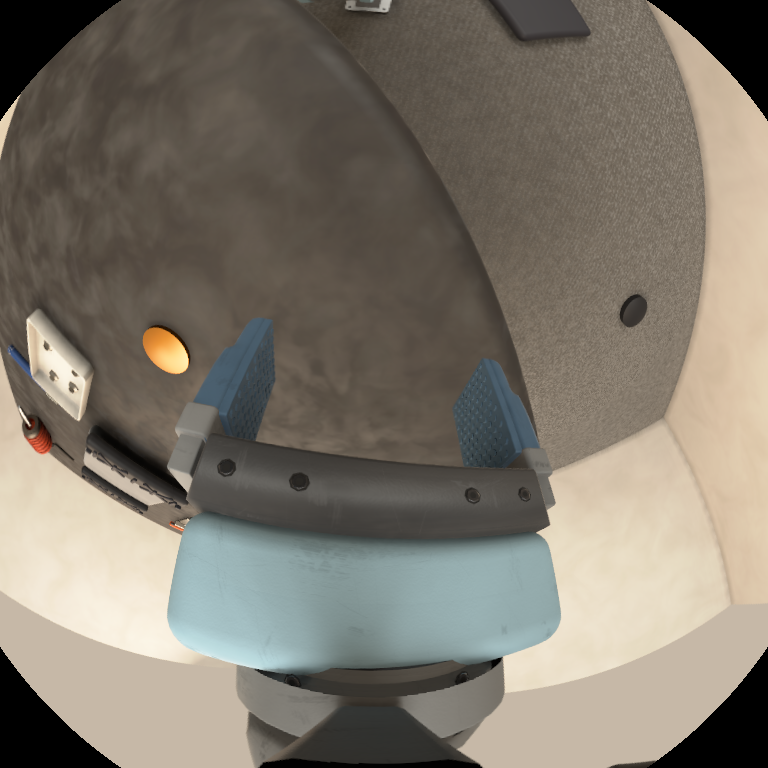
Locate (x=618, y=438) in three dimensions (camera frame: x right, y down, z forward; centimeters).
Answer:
(206.4, 48.0, 183.2)

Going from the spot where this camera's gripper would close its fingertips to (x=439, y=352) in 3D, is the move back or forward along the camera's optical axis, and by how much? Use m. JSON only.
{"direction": "forward", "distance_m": 0.072}

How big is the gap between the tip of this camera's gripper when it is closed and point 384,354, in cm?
7.5

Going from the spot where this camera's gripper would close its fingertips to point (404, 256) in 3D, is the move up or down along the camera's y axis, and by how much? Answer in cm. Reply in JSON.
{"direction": "up", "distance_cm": 6.7}

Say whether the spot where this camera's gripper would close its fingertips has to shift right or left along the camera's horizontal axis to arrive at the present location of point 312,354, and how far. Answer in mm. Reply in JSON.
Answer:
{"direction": "left", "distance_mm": 49}

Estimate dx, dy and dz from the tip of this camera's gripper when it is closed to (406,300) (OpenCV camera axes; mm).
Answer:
(19, -46, 42)

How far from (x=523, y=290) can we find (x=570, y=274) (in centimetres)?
22.7

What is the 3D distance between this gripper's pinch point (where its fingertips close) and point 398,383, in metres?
0.10

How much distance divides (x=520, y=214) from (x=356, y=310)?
3.021ft

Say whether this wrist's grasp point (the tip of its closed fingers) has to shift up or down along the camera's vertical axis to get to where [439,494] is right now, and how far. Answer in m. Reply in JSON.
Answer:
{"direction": "down", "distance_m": 0.034}

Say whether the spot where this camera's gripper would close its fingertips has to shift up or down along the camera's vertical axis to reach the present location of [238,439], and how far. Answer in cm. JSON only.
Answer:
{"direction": "down", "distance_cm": 2.1}

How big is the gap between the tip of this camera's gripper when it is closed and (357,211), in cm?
8.7

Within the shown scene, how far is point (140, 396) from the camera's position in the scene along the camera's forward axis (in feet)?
0.78

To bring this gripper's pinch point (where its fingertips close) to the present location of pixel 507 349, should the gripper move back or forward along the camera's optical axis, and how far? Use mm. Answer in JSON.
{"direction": "forward", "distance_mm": 73}

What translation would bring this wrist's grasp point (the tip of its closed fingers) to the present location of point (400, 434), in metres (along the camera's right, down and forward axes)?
(0.021, 0.058, 0.146)

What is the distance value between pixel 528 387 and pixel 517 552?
58.85 inches

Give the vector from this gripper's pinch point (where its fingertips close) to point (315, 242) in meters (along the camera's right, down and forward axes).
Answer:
(-0.035, -0.074, 0.013)

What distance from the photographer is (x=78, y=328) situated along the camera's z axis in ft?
0.54

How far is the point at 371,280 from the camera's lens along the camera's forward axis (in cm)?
16.3

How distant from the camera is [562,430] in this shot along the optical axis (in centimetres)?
166.9
